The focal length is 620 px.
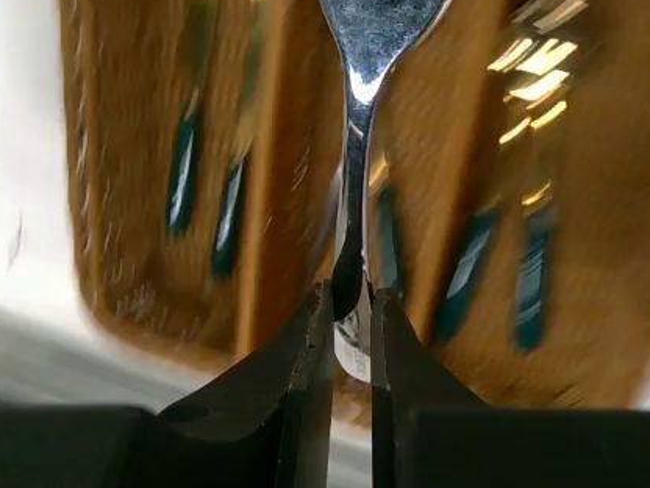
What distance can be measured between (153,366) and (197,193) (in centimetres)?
15.5

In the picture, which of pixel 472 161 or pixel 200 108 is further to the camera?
pixel 200 108

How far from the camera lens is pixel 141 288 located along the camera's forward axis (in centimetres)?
38.2

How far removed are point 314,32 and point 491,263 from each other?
14.7 cm

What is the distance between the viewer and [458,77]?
11.21 inches

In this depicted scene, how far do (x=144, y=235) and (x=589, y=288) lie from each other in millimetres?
253

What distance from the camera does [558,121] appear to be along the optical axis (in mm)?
275

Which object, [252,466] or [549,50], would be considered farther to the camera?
[549,50]

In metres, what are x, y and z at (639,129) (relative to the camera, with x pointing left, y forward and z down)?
(-0.143, 0.264, -0.052)

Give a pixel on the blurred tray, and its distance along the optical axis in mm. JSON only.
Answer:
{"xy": [616, 165], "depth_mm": 274}

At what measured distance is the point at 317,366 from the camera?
0.10 metres

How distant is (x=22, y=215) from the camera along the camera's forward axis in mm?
431

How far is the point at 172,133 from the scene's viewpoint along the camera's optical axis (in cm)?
34.9

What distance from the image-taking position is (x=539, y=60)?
0.27 metres

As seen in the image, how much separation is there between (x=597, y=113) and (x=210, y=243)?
228 mm

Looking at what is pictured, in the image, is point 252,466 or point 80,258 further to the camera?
point 80,258

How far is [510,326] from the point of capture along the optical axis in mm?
327

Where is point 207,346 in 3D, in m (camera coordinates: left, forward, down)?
(0.065, 0.352, 0.057)
